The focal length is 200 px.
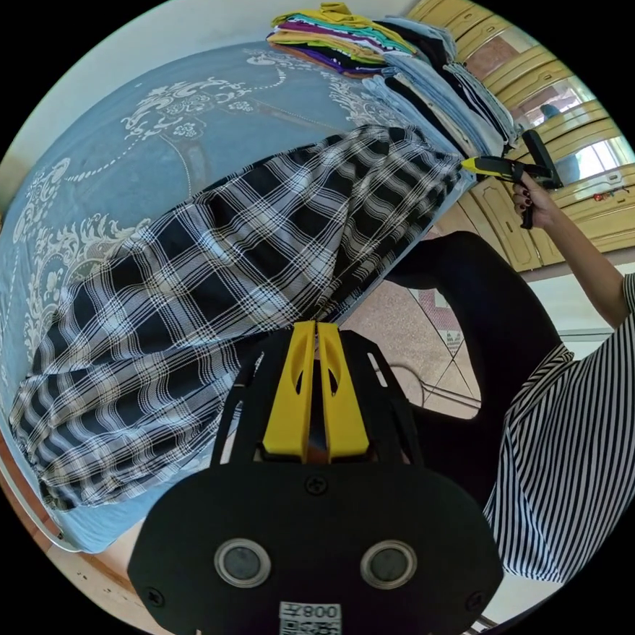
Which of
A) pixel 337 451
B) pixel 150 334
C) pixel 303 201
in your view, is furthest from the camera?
pixel 303 201

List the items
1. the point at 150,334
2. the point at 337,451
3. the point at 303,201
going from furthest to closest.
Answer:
the point at 303,201 → the point at 150,334 → the point at 337,451

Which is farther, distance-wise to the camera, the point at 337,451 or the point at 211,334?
the point at 211,334

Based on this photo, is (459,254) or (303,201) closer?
(303,201)

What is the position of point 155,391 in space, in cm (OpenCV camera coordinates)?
(-17.6, 7.7, 16.9)

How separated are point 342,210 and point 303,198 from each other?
5.2 centimetres

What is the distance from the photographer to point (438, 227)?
1.046 m

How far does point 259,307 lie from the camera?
20.8 cm

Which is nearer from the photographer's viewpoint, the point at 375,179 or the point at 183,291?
the point at 183,291

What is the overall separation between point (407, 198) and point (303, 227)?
19.4 centimetres

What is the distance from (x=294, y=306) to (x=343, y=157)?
9.74 inches

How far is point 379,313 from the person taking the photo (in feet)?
2.999

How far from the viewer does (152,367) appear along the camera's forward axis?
174mm

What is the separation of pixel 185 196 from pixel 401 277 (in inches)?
19.87

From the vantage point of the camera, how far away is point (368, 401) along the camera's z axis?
0.074m

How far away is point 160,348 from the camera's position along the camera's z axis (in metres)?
0.180

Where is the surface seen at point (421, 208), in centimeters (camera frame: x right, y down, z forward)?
(17.6, -18.8, 29.4)

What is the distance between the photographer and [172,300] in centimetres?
18.8

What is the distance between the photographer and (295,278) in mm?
221

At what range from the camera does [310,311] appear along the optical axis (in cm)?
22.4

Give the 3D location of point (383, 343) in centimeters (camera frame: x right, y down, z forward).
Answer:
(31.2, 11.9, 91.8)

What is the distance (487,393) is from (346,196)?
447 mm

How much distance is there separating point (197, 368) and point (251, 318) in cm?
8.0
